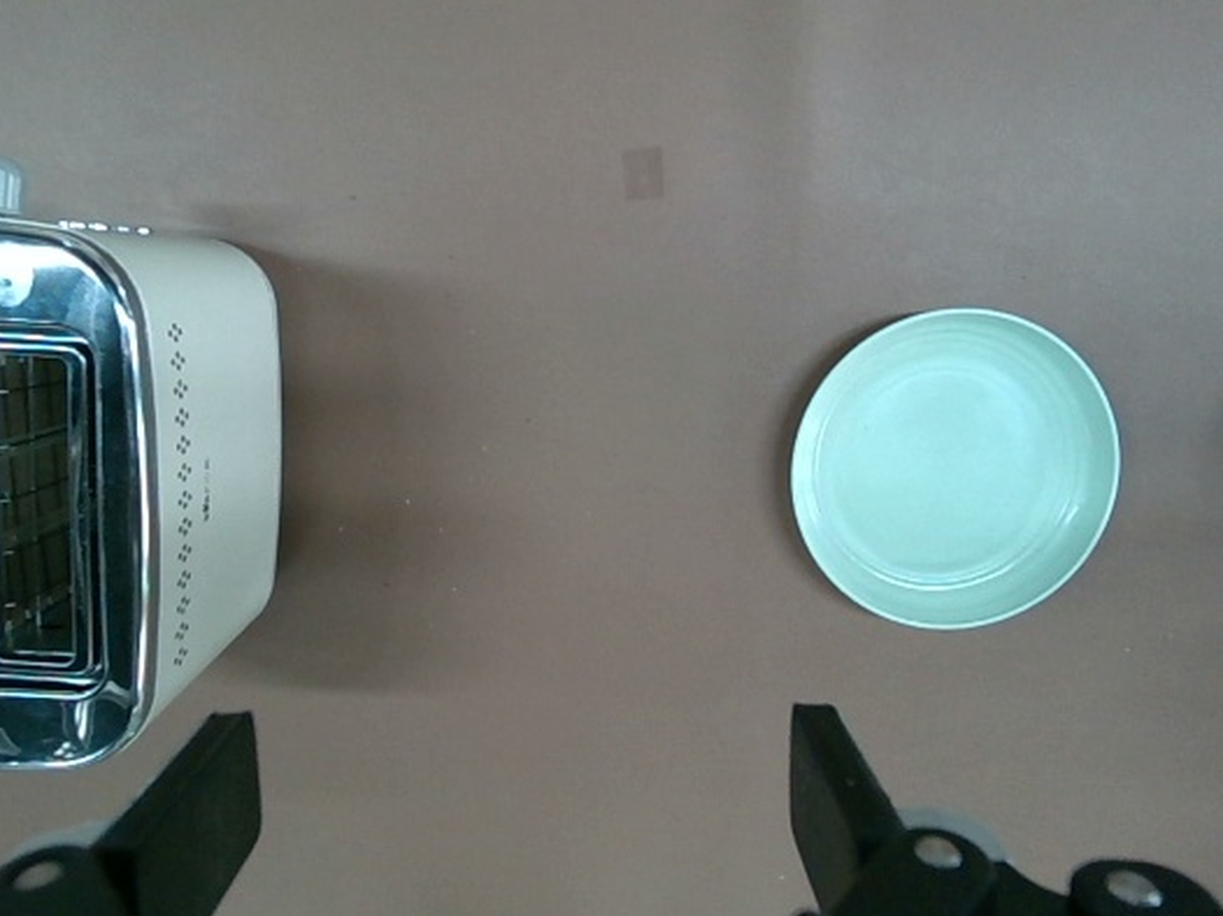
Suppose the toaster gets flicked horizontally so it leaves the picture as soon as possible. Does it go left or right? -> left
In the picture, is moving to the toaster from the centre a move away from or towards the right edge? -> away from
